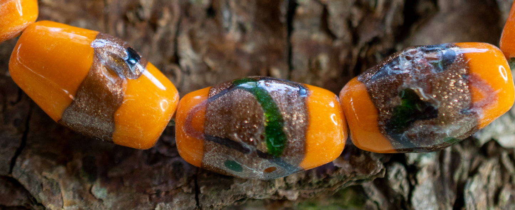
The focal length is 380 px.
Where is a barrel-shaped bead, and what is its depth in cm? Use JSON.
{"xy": [260, 128], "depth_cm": 3.9}
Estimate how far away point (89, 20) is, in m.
0.052
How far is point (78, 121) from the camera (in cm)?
4.1
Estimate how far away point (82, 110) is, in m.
0.040
